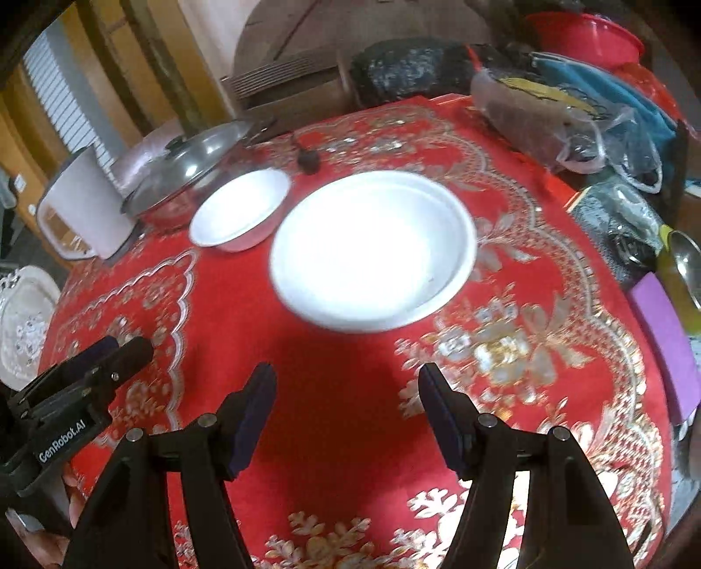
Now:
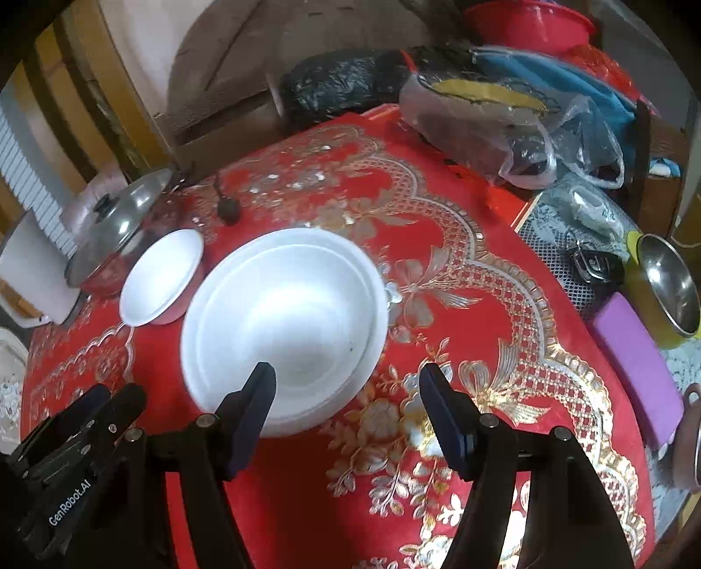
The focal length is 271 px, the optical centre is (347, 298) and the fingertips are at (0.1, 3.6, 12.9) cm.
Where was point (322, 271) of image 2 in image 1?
[412, 211]
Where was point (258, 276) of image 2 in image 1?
[351, 209]
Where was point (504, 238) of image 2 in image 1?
[558, 215]
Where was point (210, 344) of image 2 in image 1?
[301, 259]
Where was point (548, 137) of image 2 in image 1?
[600, 135]
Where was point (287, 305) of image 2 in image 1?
[374, 239]
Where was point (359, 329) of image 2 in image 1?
[445, 262]
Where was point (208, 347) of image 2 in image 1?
[300, 261]
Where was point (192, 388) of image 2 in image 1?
[285, 294]
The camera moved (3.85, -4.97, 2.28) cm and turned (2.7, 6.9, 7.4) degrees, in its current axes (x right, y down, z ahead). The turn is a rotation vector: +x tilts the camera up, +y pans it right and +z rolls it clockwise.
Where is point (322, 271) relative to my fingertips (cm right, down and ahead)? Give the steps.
Match in image 1: (412, 211)
Lens distortion: too large to triangulate
Depth: about 20.7 cm
Right of the camera = (x - centre x) * depth / focal length = (322 - 347) * 20.7 / 271 = -1.9 cm
Down from the camera = (y - centre y) * depth / focal length = (271 - 298) * 20.7 / 271 = -2.1 cm
From the fingertips = (right, down, depth) - fingertips = (-1.9, -2.1, 20.7) - (0.1, 3.6, 12.9) = (-2.0, -5.7, 7.8) cm
Would the fingertips close on that exact spot? no
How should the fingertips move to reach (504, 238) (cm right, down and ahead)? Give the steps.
Match in image 1: (558, 215)
Lens distortion: too large to triangulate
Depth: about 22.8 cm
Right of the camera: about 15.3 cm
Down from the camera: about -5.8 cm
From the fingertips = (right, down, depth) - fingertips = (15.3, -5.8, 22.8) - (0.1, 3.6, 12.9) = (15.2, -9.4, 9.9) cm
Would the fingertips close on that exact spot? no
